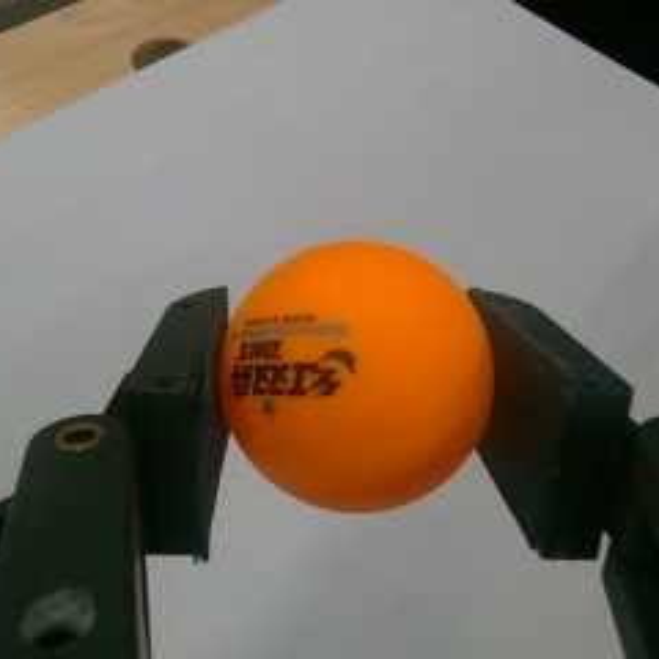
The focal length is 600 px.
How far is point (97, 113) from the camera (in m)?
0.329
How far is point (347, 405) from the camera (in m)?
0.081
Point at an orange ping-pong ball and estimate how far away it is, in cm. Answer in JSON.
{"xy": [358, 374], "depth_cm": 8.1}
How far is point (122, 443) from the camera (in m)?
0.070
